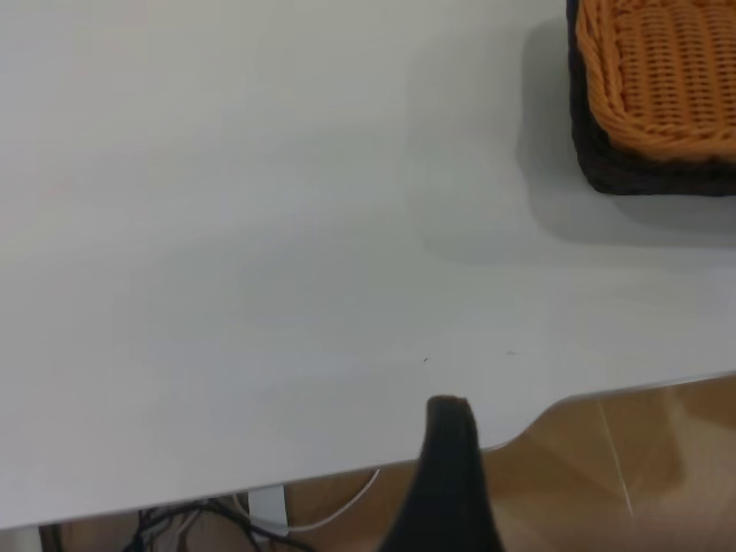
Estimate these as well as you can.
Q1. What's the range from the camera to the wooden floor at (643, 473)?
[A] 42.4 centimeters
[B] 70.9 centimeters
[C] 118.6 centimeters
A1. [C] 118.6 centimeters

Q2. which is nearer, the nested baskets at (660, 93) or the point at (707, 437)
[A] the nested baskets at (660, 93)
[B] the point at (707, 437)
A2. [A] the nested baskets at (660, 93)

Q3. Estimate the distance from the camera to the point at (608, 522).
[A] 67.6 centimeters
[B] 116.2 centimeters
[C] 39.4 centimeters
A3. [B] 116.2 centimeters

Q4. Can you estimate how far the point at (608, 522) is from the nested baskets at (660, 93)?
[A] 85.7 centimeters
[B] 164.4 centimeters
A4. [A] 85.7 centimeters

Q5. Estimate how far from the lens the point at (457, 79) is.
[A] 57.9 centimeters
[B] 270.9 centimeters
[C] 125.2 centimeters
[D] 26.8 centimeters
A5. [A] 57.9 centimeters

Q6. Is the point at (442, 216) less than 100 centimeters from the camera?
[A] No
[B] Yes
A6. [B] Yes

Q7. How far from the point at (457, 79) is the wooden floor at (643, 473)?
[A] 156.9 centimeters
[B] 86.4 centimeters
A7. [B] 86.4 centimeters

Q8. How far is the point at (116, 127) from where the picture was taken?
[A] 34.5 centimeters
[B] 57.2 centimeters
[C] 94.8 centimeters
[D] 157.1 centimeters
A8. [B] 57.2 centimeters

